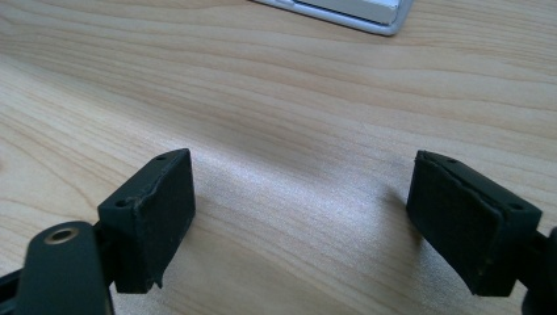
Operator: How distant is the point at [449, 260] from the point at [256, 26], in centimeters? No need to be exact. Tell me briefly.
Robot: The Euclidean distance from the point at [256, 26] to the point at [449, 260] measures 13 cm.
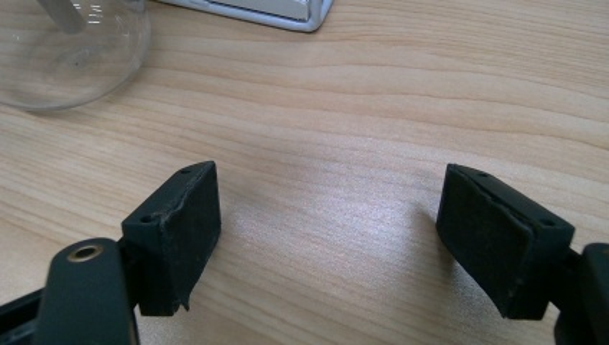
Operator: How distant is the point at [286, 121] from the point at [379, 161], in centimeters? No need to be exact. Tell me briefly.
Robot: The Euclidean distance from the point at [379, 161] to the point at [286, 121] measures 4 cm.
